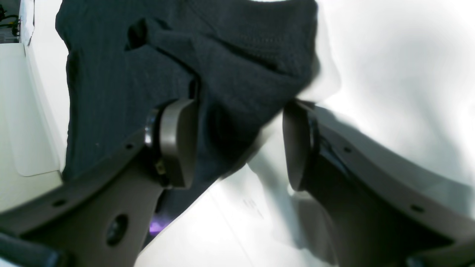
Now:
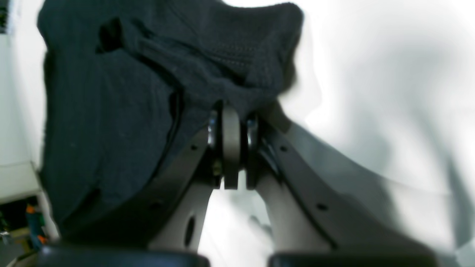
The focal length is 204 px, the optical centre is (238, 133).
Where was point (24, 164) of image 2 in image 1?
[50, 172]
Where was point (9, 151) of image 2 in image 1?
[36, 161]
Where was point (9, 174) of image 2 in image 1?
[37, 183]
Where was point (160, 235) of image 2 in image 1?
on the gripper
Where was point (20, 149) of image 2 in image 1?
[46, 159]
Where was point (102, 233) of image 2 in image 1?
on the gripper
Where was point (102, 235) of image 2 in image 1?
on the gripper
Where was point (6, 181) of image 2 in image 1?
[34, 190]
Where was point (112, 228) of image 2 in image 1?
on the gripper
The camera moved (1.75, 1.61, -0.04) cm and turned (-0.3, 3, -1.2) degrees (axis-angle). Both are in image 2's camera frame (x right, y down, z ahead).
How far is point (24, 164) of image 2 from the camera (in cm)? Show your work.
Match in image 1: (50, 172)
Lens distortion: small
Corrected for the turn = (50, 172) rotated by (0.3, -3, 1.2) degrees = (29, 169)
Shift in x = 29 - 24 = 5 px, too small to triangulate
Depth ≈ 58.4 cm
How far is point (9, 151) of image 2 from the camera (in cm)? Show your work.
Match in image 1: (36, 161)
Lens distortion: too large to triangulate
Depth ≈ 57.9 cm
